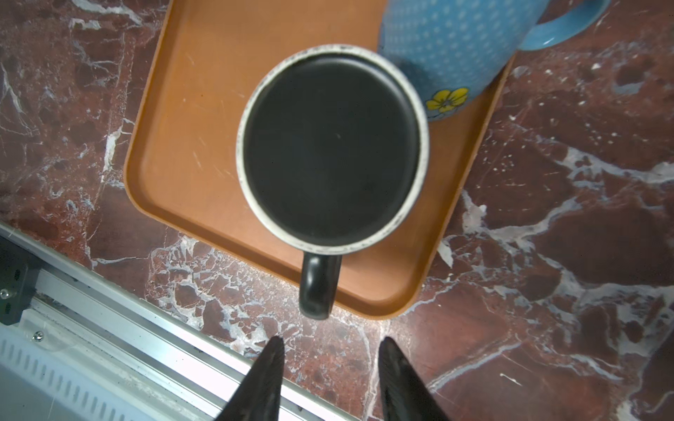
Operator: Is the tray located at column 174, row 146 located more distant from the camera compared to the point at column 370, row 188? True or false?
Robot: true
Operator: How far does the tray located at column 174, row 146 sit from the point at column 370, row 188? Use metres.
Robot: 0.201 m
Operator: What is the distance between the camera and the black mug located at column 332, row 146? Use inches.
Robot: 3.9 in
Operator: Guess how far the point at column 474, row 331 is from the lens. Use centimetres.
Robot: 18.4 cm
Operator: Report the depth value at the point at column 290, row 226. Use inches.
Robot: 3.9 in
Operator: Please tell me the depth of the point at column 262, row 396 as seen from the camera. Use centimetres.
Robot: 6.6 cm
